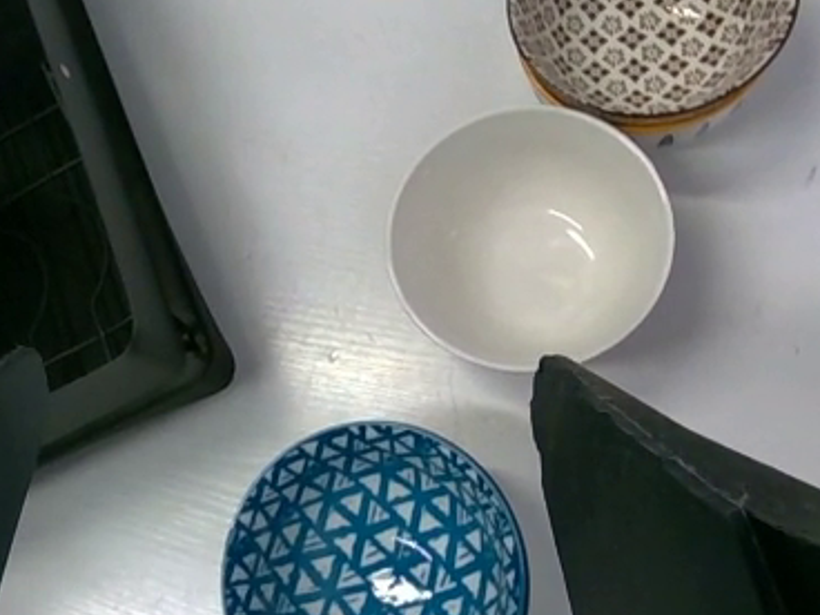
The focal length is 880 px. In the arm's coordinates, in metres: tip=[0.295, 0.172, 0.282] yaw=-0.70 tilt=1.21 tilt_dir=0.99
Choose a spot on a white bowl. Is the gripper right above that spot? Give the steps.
White bowl: pixel (531, 223)
Going straight down, the gripper lands at: (465, 472)
Error right in the picture ≈ 0.029 m
Error up in the picture ≈ 0.117 m
Picture right, in the arm's axes = (cos(yaw), sin(yaw)) = (cos(-0.70), sin(-0.70)) = (0.765, -0.644)
Picture up, in the arm's axes = (-sin(yaw), cos(yaw)) = (0.644, 0.765)
Move = error right × picture right + error up × picture up = 0.029 × (0.765, -0.644) + 0.117 × (0.644, 0.765) = (0.098, 0.071) m
New position = tip + move = (0.295, 0.172) + (0.098, 0.071) = (0.393, 0.243) m
Distance to move = √(0.098² + 0.071²) = 0.121 m
Lined up (within 0.02 m)? 0.121 ≥ 0.02, so no
